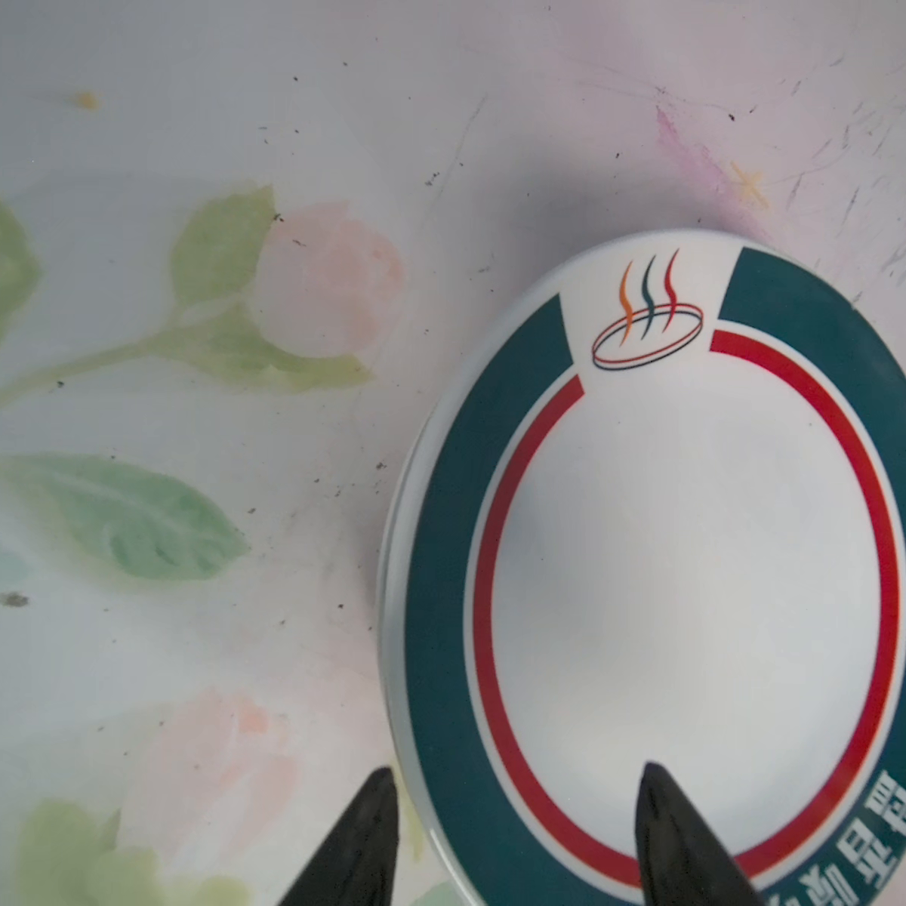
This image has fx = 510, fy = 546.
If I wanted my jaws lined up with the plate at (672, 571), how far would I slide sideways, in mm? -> 55 mm to the right, roughly.
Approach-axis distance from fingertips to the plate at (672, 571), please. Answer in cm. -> Roughly 8.1 cm ahead of the tips.
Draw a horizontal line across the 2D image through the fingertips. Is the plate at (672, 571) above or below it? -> The plate at (672, 571) appears above the fingertips in the 2D image.
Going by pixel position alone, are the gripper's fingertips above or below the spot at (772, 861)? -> In the 2D image, the gripper's fingertips are above the spot at (772, 861).
